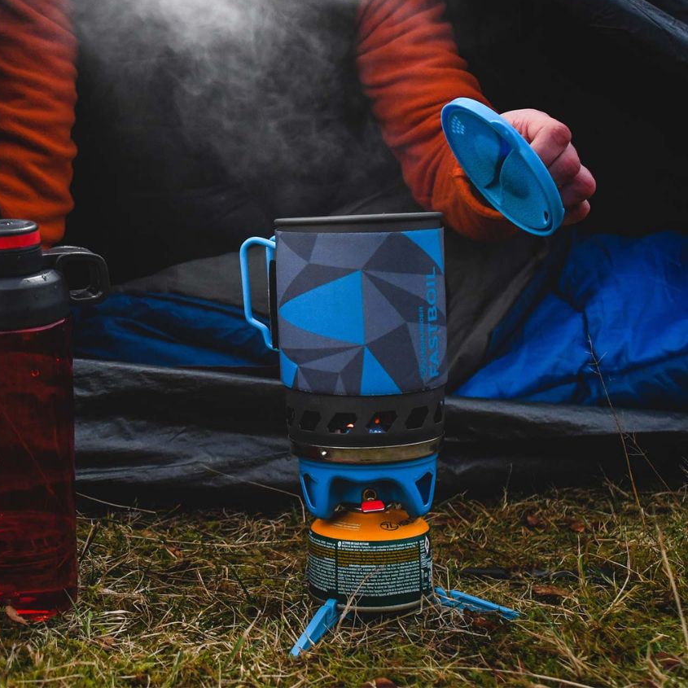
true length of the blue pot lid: 5 in
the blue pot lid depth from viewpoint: 42 in
